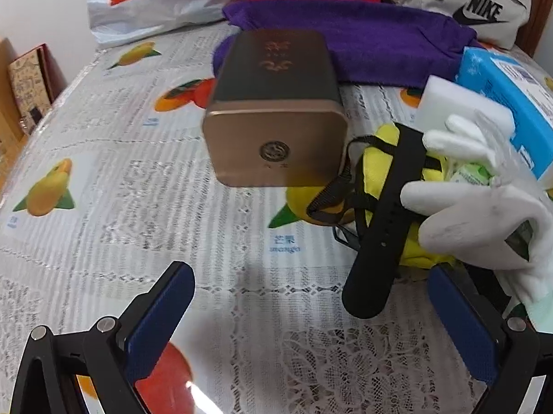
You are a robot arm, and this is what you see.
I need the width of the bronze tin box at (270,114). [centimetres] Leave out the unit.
7

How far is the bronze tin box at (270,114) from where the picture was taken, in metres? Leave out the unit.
0.14

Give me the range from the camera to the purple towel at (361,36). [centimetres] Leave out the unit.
35

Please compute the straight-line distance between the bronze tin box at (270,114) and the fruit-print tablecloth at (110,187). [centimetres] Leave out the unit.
14

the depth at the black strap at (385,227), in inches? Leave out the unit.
5

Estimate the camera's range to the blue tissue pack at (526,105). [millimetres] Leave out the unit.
185

